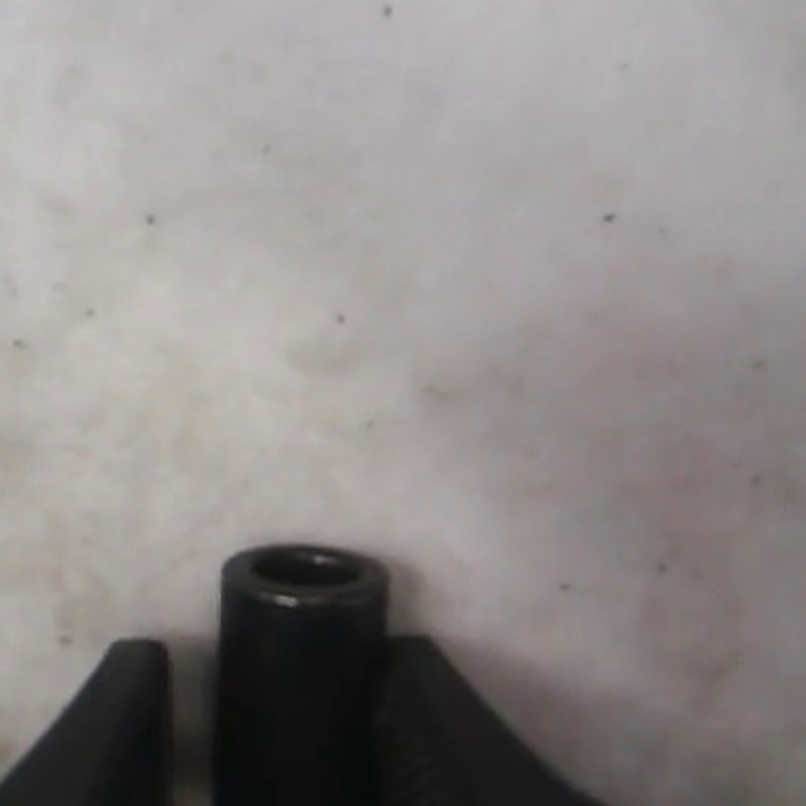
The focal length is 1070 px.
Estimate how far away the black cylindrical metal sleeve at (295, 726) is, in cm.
10.9
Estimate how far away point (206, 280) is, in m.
0.12
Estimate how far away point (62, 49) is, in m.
0.11
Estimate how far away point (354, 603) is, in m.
0.10
